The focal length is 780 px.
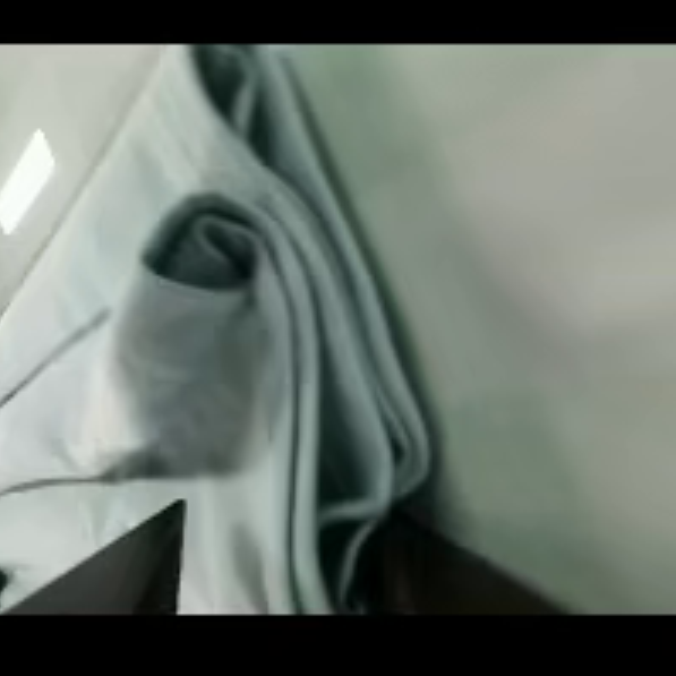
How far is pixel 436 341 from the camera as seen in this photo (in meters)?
0.150

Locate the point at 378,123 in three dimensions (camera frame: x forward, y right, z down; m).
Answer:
(0.144, 0.007, -0.039)

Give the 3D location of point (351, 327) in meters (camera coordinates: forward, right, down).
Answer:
(0.157, 0.003, -0.002)

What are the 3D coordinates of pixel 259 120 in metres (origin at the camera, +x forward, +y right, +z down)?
(0.164, -0.016, -0.045)

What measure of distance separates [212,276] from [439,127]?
2.57 inches

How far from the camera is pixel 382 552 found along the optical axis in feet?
0.546

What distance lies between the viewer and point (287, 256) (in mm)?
159

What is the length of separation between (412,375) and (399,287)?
1.8cm

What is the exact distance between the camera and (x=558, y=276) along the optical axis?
122 millimetres

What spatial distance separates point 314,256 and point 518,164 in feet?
0.163

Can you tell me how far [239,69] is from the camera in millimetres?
161

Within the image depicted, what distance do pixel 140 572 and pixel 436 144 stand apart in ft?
0.310

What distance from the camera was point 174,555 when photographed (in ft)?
0.568

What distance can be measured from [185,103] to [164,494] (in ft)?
0.378

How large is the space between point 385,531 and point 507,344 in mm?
53

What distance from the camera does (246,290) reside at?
17.0cm

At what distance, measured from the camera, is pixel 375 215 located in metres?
0.152

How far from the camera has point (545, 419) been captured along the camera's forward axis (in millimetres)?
133
